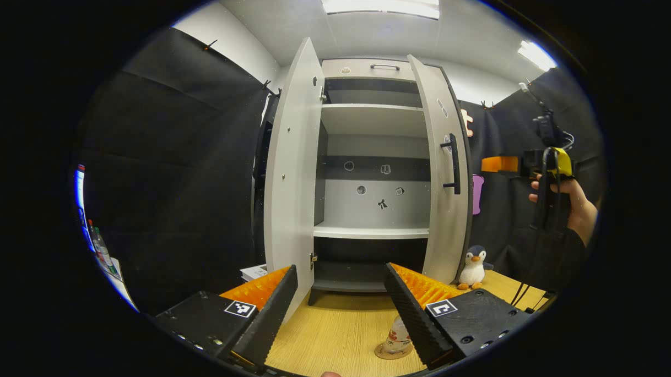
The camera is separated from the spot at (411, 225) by 69.9 cm.
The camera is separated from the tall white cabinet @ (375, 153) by 73.6 cm.
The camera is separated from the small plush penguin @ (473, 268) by 46.9 cm.
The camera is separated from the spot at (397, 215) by 71.1 cm.
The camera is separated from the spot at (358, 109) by 52.7 cm.
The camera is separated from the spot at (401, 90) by 56.4 cm.
